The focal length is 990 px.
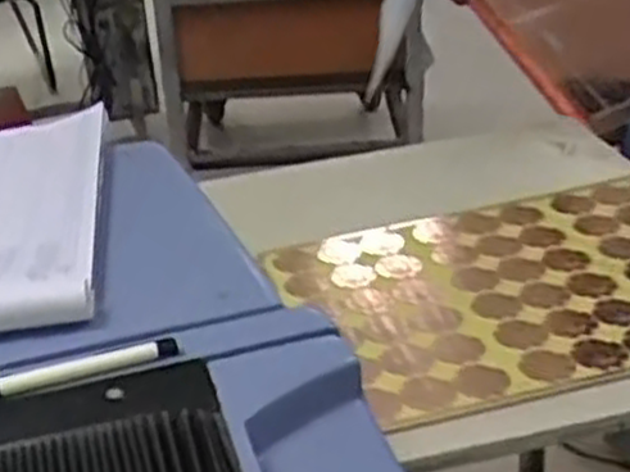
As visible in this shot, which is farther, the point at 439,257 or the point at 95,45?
the point at 95,45

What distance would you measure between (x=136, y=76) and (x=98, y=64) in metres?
0.138

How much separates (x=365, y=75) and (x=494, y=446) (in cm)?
169.9

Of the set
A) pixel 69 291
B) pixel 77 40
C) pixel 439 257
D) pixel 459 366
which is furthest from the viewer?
pixel 77 40

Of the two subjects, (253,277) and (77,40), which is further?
(77,40)

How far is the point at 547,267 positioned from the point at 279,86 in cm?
159.4

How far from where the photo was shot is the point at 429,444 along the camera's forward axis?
78.2cm

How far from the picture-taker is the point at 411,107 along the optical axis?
8.407 feet

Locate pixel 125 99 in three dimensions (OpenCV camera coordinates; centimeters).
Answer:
(-54.6, -39.4, 282.7)

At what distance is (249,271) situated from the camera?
1.970ft

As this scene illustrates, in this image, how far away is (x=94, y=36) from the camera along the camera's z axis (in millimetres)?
2684

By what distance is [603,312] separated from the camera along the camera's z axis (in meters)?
0.911

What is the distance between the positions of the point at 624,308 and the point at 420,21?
118.1 cm

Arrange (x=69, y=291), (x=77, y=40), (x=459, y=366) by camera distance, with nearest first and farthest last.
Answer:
(x=69, y=291)
(x=459, y=366)
(x=77, y=40)

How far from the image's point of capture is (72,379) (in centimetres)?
50.0

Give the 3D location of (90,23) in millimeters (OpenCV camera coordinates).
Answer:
(-609, -577, 2658)

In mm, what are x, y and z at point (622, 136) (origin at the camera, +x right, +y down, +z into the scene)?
(411, -134, 1379)

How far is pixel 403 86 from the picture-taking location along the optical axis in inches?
95.25

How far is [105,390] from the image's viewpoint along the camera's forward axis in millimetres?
498

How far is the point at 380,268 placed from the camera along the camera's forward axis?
98.6cm

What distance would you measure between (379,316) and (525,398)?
15.9 centimetres

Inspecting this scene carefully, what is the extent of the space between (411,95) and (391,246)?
1490 millimetres

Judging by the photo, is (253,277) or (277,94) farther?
(277,94)
